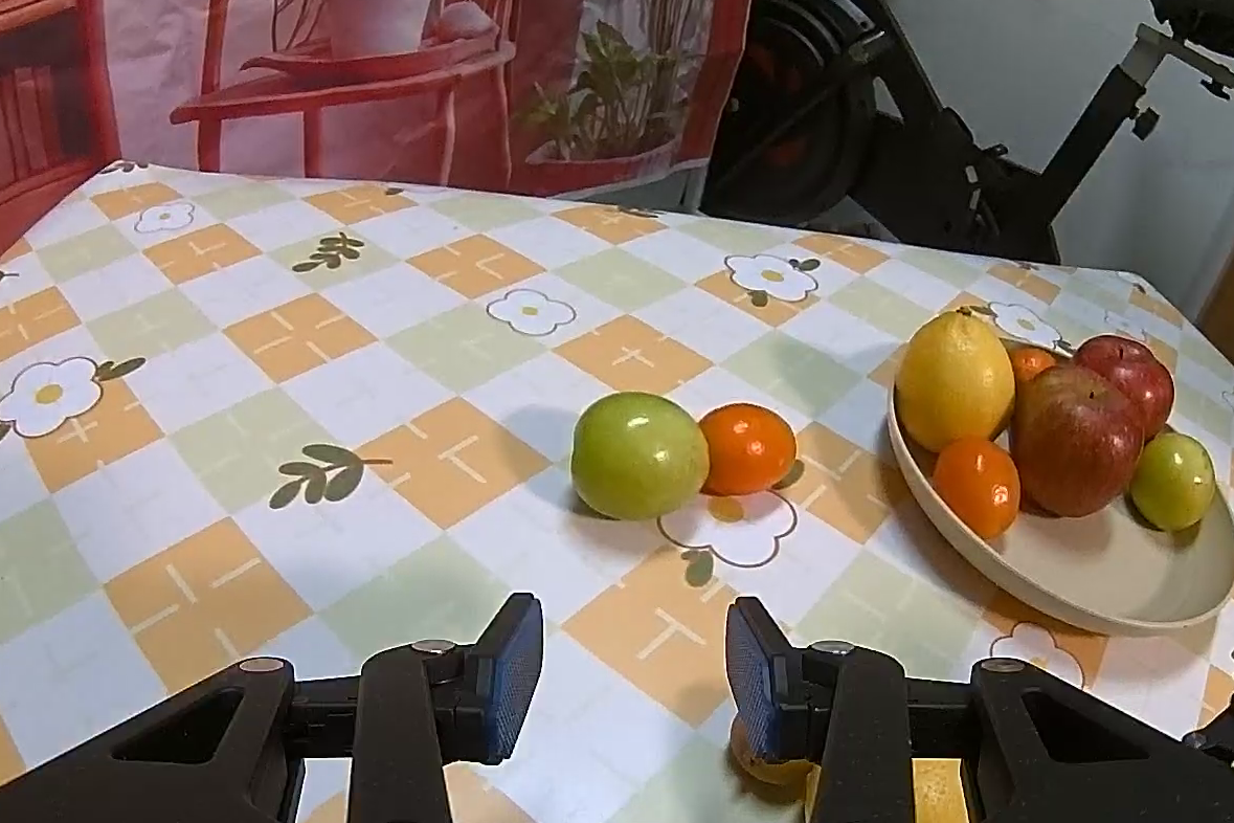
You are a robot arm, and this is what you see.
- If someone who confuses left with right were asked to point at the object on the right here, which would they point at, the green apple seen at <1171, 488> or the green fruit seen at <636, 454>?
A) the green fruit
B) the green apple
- A)
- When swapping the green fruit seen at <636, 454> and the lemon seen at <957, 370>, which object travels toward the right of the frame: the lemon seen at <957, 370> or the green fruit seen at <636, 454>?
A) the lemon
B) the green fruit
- B)
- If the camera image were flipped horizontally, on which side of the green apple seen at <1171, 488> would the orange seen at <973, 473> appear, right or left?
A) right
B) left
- A)
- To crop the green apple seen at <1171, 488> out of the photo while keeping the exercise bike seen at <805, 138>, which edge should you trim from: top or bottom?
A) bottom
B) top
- A)
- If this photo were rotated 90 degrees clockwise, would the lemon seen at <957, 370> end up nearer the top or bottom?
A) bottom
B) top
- A)
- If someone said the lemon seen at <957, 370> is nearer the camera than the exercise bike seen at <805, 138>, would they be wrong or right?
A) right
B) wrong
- A)
